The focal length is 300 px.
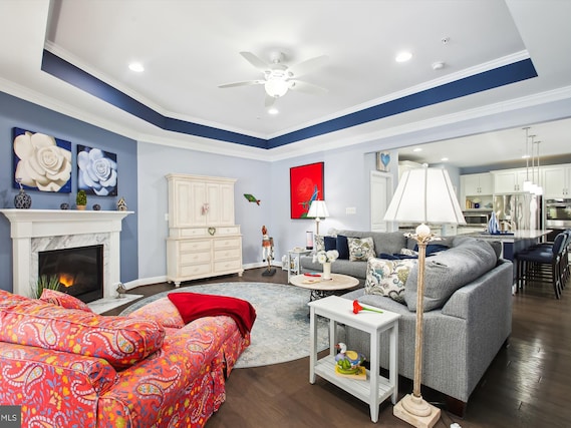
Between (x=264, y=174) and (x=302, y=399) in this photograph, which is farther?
(x=264, y=174)

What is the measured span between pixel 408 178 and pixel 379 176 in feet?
13.1

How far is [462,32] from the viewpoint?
2810 mm

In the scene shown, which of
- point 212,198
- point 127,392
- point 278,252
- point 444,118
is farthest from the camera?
point 278,252

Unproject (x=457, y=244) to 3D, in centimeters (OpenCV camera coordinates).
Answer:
(206, 36, 367)

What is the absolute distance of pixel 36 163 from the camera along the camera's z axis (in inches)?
128

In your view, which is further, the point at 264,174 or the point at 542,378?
the point at 264,174

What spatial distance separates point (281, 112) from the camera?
493 cm

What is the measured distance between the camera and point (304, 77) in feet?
12.3

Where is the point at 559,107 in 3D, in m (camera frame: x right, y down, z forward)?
(3.09, -1.20, 3.49)

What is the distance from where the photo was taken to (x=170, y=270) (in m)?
5.06

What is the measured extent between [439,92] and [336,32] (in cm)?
180

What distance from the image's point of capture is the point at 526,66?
315cm

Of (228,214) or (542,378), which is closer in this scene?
(542,378)

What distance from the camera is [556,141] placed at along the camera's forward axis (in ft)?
20.3

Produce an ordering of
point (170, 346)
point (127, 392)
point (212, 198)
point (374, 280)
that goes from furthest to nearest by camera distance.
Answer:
1. point (212, 198)
2. point (374, 280)
3. point (170, 346)
4. point (127, 392)

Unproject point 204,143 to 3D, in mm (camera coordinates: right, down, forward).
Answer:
(-1559, -1338, 5565)

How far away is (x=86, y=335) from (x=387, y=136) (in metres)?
4.85

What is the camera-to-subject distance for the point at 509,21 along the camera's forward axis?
264 centimetres

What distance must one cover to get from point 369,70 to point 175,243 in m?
3.89

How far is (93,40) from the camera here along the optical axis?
2743 mm

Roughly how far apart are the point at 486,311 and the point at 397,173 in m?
4.22

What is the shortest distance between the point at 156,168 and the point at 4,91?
2244mm
